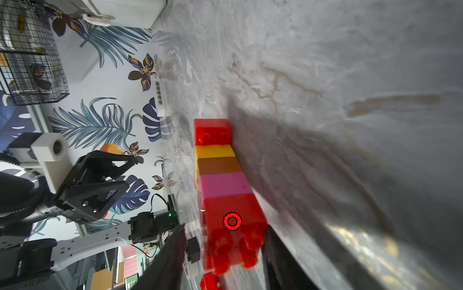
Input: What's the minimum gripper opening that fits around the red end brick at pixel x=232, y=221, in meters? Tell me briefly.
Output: About 0.031 metres, judging by the image.
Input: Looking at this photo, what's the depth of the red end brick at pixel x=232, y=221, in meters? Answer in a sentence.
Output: The camera is 0.082 metres from the red end brick at pixel x=232, y=221.
